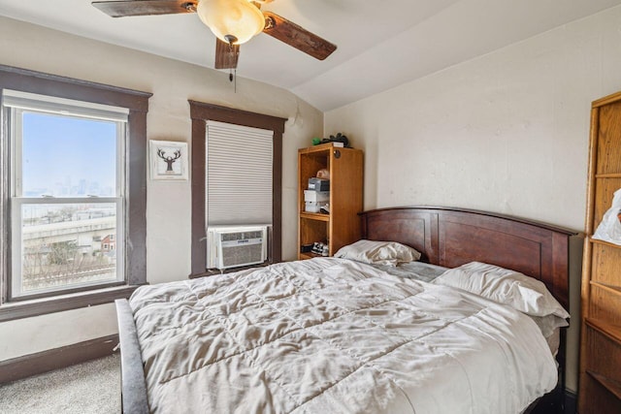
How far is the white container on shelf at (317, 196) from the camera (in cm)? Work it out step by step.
Edge pixels: (304, 195), (329, 197)
Actual span ≈ 28.6 cm
Apparent span = √((329 - 304)² + (197 - 195)²) = 25 px
Focal length ≈ 290 px
Depth = focal length × actual span / apparent span = 290 × 28.6 / 25 = 331.8 cm
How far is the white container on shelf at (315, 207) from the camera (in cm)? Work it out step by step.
Edge pixels: (304, 207), (328, 208)
Actual span ≈ 27.8 cm
Apparent span = √((328 - 304)² + (208 - 207)²) = 24 px
Depth = focal length × actual span / apparent span = 290 × 27.8 / 24 = 335.9 cm
